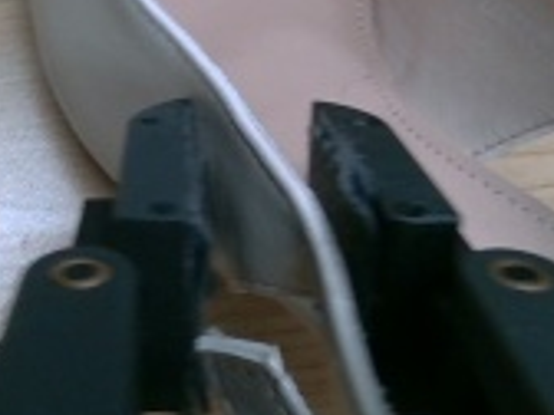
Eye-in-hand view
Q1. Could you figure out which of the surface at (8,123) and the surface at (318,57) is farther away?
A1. The surface at (318,57)

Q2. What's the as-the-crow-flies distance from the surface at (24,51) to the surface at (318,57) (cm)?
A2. Approx. 6.4 centimetres

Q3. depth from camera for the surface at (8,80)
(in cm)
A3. Approx. 13.2 centimetres

